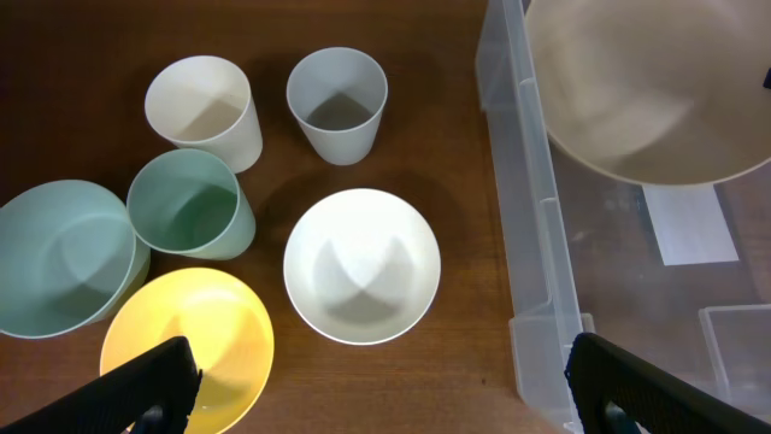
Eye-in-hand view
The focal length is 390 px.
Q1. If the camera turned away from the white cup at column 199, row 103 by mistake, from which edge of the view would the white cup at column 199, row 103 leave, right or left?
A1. left

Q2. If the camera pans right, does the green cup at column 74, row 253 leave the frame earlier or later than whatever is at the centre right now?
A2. earlier

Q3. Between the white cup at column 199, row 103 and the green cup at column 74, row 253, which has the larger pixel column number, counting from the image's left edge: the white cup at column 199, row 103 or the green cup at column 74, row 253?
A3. the white cup

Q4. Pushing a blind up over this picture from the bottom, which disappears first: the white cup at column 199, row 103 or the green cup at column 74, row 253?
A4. the green cup

